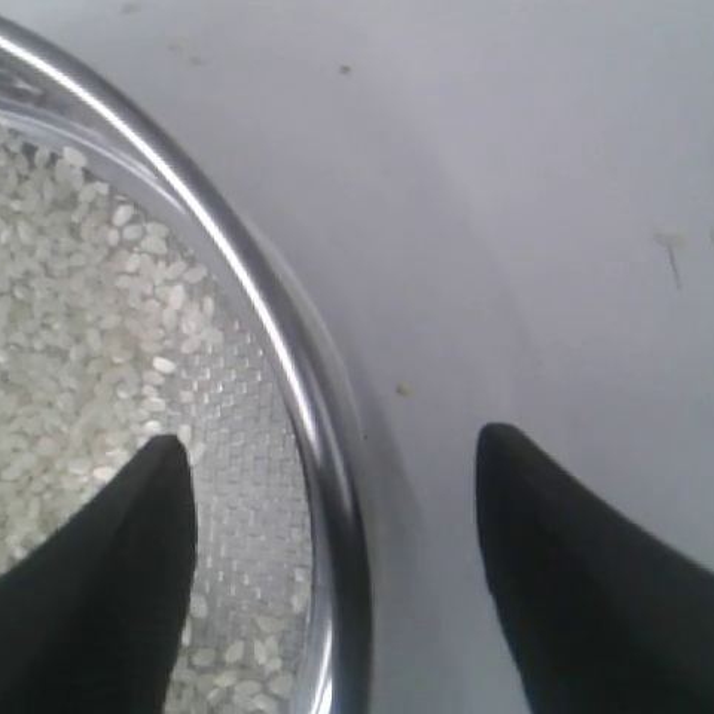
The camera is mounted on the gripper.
How much approach distance remains between the fingertips and the sieve at (268, 424)? Report lengths in inches. Just the number. -> 1.0
What's the planar correction from the current tool axis to the sieve at (268, 424)? Report lengths in inches. -> 0.3 left; 0.2 up
